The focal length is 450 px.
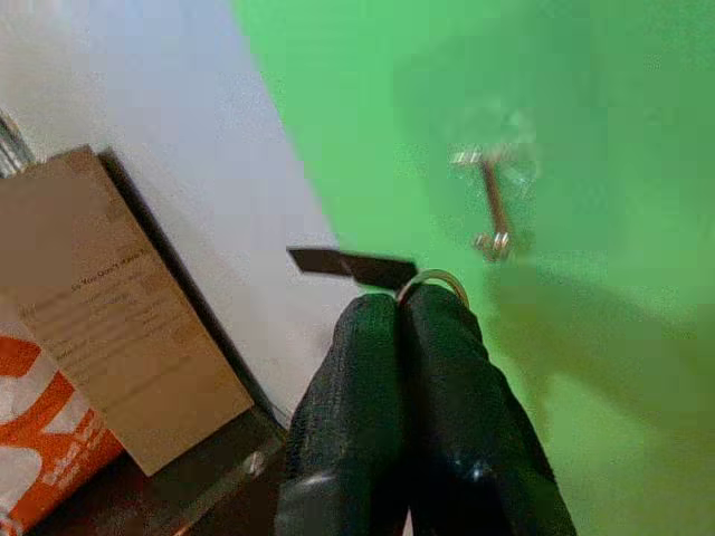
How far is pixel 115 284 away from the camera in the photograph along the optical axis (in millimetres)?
491

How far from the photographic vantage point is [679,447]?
3.90 inches

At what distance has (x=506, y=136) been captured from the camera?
0.09 m

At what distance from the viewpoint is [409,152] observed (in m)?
0.12

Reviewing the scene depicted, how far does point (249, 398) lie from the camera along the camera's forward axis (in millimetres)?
590

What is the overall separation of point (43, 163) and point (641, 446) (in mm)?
541

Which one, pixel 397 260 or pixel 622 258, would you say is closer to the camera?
pixel 622 258

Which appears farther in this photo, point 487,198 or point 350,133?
point 350,133

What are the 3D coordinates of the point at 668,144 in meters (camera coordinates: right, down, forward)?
(0.049, -0.019, 0.070)

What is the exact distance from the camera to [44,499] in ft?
1.88

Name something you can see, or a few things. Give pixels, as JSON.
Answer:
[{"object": "key ring", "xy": [434, 280]}]

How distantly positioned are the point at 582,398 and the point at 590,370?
11 mm

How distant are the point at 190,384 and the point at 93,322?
0.443 feet

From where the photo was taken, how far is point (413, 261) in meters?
0.14

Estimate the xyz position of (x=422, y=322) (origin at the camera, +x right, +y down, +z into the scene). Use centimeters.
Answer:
(1.2, 1.1, 8.2)

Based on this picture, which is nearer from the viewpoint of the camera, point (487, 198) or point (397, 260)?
point (487, 198)

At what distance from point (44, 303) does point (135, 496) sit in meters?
0.27

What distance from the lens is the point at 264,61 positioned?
0.15 meters
